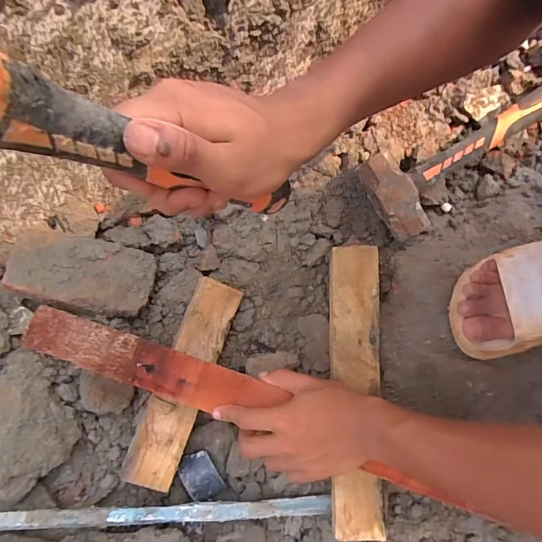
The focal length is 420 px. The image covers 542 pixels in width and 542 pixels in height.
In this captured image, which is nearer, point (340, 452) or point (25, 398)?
point (340, 452)

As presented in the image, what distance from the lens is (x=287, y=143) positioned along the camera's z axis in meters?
0.25

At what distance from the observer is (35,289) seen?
477 mm

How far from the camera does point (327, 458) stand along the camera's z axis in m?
0.40

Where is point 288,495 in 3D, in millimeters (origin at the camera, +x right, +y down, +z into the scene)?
(20, 265, 484)

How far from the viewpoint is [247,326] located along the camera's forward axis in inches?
21.56

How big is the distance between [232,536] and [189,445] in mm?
112

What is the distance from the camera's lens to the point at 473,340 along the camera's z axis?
48.7 cm

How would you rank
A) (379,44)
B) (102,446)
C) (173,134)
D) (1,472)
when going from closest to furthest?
(173,134), (379,44), (1,472), (102,446)

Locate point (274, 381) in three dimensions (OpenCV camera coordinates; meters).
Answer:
(0.003, 0.118, 0.443)

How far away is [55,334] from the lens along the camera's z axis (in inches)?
18.44

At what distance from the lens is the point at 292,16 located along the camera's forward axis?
0.44 metres

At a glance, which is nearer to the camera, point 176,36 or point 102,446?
point 176,36

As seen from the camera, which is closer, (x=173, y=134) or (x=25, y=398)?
(x=173, y=134)

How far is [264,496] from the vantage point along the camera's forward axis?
0.49 m

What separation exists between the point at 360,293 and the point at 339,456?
7.45 inches

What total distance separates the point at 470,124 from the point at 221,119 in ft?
1.57

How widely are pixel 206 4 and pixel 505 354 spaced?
1.639ft

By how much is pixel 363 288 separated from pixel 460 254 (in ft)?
0.49

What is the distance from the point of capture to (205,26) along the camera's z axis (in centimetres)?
41.9

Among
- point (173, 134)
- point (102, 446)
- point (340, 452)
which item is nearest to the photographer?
point (173, 134)

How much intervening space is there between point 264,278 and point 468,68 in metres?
0.33

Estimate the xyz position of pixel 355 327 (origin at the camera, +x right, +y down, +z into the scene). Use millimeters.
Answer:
(99, 67, 491)
